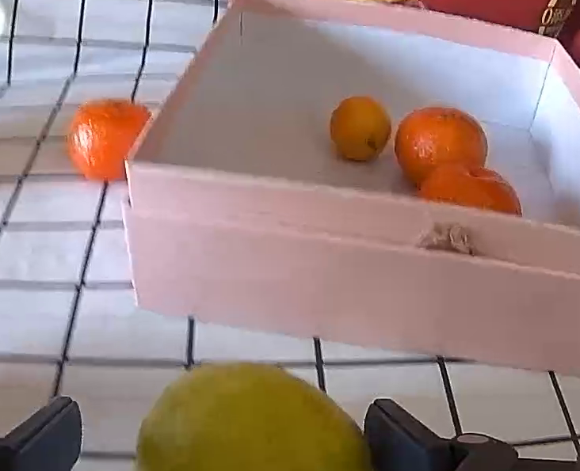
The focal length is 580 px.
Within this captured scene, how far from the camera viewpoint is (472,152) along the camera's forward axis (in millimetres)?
276

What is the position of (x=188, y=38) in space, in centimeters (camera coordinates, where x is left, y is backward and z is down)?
(7.0, -40.6, -14.3)

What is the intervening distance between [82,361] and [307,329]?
8.5 centimetres

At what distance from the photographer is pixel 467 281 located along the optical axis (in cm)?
19.4

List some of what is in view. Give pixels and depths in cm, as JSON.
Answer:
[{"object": "yellow-green pear", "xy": [254, 466], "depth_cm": 10.5}, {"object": "pink box", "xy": [396, 280], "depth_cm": 19.8}]

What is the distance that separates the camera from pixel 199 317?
22.4 centimetres

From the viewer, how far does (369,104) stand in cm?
30.2

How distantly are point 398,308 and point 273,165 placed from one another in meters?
0.124

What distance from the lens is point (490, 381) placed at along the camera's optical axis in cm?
21.3

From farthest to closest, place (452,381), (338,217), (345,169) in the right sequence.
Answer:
(345,169) > (452,381) > (338,217)

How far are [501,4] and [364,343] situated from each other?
0.766 feet

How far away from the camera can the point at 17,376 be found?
0.197 metres

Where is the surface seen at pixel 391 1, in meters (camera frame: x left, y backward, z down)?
(-0.064, -0.336, -0.141)

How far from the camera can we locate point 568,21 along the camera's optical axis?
1.115 ft

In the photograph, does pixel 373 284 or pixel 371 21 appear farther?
pixel 371 21

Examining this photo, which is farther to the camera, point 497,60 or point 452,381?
point 497,60

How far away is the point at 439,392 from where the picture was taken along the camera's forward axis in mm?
208

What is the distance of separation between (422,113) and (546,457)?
6.80 inches
